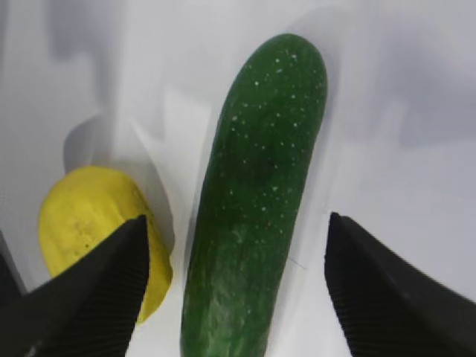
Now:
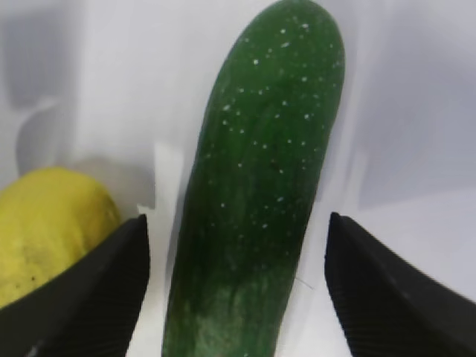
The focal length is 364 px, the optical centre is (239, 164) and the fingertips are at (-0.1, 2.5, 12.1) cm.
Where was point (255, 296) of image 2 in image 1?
[256, 264]
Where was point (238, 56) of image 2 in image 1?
[243, 79]
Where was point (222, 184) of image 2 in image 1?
[230, 176]
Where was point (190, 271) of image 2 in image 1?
[206, 243]
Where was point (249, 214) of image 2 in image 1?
[251, 199]
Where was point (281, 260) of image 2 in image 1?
[276, 237]
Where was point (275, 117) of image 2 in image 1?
[271, 125]
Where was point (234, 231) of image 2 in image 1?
[240, 211]
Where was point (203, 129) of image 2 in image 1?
[216, 134]
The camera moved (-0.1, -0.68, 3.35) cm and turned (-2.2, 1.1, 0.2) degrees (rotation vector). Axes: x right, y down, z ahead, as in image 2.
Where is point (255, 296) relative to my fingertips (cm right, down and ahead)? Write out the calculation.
Match in image 1: (256, 264)
Lens distortion: small
Without the rotation = (256, 264) rotated by (2.2, -1.1, -0.2) degrees = (249, 249)
Shift in y = 249 - 296 = -47 px
Pixels from centre = 249 - 164 = 85 px
Depth = (focal length * move down - pixels from centre * move ahead) / shift = (364 * (-0.68) - 85 * 3.35) / (-47) = (-247.52 - 284.75) / (-47) = -532.27 / (-47) = 11.3 cm
Right of the camera = (x - centre x) * depth / focal length = (255 - 239) * 11.3 / 364 = 0.5 cm
Down from the camera = (y - centre y) * depth / focal length = (296 - 164) * 11.3 / 364 = 4.1 cm
Offset = (right, down, depth) - fingertips = (0.5, 4.1, 11.3) - (-0.1, 2.5, 12.1) = (0.6, 1.6, -0.8) cm
Between the fingers? maybe
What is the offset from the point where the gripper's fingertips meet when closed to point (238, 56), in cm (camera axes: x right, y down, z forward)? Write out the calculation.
Match in image 1: (243, 79)
Lens distortion: small
Without the rotation = (243, 79) rotated by (2.2, -1.1, -0.2) degrees = (236, 64)
Shift in y = 64 - 56 = 8 px, too small to triangulate
Depth by eye: about 11.5 cm
Right of the camera = (x - centre x) * depth / focal length = (238 - 239) * 11.5 / 364 = 0.0 cm
Down from the camera = (y - centre y) * depth / focal length = (56 - 164) * 11.5 / 364 = -3.4 cm
Offset = (right, down, depth) - fingertips = (0.0, -3.4, 11.5) - (-0.1, 2.5, 12.1) = (0.1, -5.9, -0.6) cm
Between the fingers? no
